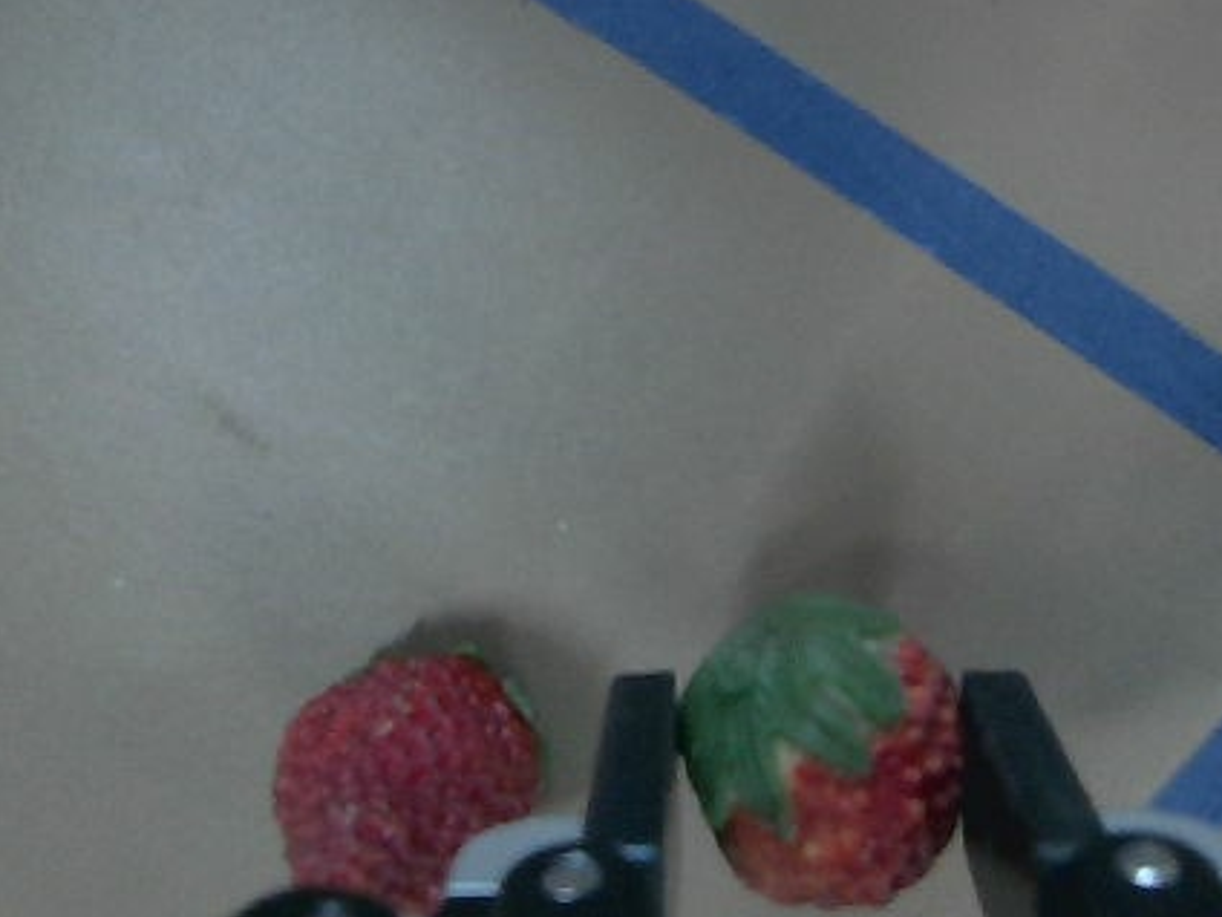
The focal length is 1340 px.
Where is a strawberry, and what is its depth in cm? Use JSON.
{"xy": [819, 716], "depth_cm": 13.5}
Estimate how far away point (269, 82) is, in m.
0.16
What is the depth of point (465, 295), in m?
0.16
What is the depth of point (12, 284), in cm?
16.7
